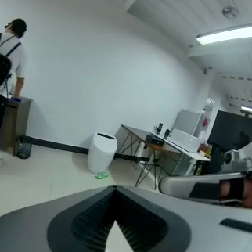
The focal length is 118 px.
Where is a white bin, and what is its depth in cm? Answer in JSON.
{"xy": [103, 153], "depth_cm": 154.6}
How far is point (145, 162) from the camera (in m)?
2.598
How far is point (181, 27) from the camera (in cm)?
163.5
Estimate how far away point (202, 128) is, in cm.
215.4
